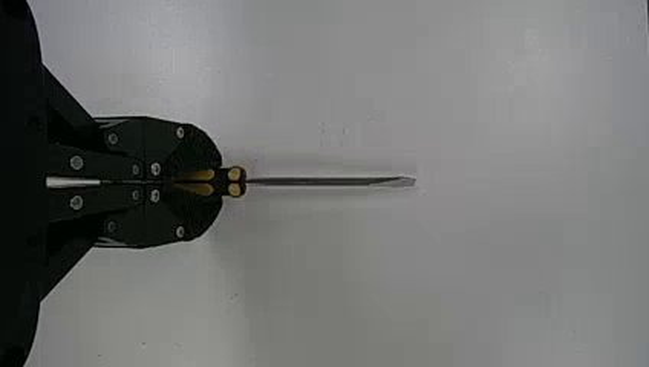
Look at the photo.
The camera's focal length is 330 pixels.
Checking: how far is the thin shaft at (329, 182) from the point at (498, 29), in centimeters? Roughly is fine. Somewhere around 15 centimeters.
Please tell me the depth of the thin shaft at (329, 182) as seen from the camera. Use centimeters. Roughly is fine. About 21 centimeters.
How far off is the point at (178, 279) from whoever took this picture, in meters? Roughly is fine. Looks like 0.21 meters.
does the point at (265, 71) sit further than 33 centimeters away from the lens No.
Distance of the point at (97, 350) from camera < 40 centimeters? Yes.
